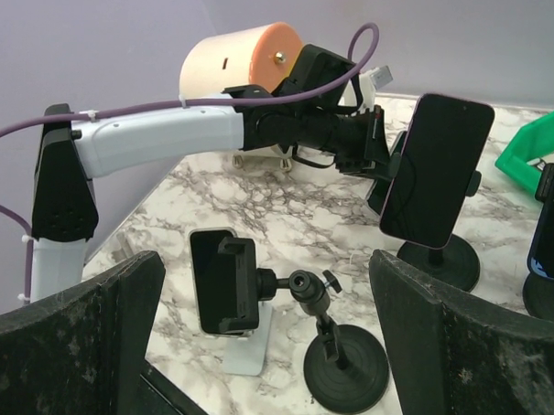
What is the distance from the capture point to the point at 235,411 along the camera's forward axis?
0.486 m

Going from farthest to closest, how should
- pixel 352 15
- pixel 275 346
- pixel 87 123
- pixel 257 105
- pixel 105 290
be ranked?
pixel 352 15 → pixel 275 346 → pixel 257 105 → pixel 87 123 → pixel 105 290

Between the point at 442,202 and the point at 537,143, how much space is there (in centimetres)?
31.9

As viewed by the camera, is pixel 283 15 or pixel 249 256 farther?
pixel 283 15

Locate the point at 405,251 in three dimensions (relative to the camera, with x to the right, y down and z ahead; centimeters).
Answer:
(19.3, 6.7, 53.7)

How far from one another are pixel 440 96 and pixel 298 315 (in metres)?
0.361

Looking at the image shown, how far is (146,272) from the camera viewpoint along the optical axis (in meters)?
0.131

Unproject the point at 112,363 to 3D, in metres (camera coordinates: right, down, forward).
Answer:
(-0.048, 0.046, 0.103)

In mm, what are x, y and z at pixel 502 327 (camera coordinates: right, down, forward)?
(43, 23, 68)

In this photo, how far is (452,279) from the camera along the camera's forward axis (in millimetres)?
485

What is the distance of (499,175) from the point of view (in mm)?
577

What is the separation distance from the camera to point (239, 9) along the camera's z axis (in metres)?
0.868

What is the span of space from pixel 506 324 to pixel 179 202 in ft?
2.592

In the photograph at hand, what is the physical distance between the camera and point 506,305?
1.492 feet

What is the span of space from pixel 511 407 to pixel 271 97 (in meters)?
0.410

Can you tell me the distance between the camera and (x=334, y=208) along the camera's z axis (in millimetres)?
649

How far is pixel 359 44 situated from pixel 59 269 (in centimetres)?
69.0

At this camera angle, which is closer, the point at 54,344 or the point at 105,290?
the point at 54,344

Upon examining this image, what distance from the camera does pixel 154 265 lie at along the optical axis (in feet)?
0.453

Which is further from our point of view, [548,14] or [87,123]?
[548,14]

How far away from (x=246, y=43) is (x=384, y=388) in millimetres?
565

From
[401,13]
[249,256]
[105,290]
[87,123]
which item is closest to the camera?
[105,290]

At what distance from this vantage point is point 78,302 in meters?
0.090
